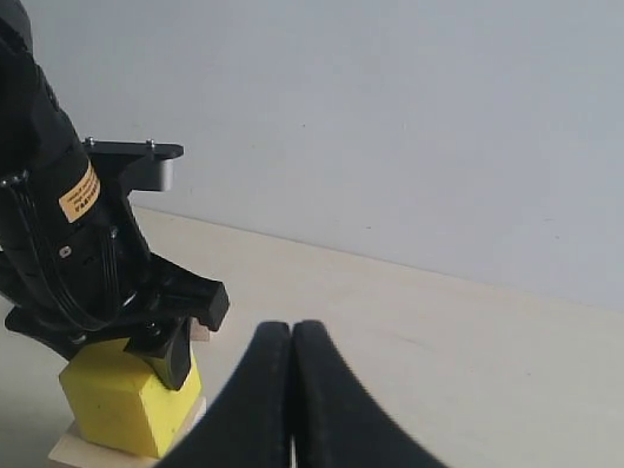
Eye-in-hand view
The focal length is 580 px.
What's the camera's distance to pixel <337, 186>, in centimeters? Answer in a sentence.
I'd estimate 73.6 centimetres.

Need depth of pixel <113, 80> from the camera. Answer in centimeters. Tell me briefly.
Somewhere near 76.1 centimetres.

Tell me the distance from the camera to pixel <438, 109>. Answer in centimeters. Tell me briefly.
Roughly 65.2 centimetres.

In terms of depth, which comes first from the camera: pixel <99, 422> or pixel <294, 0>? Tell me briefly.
Should be pixel <99, 422>.

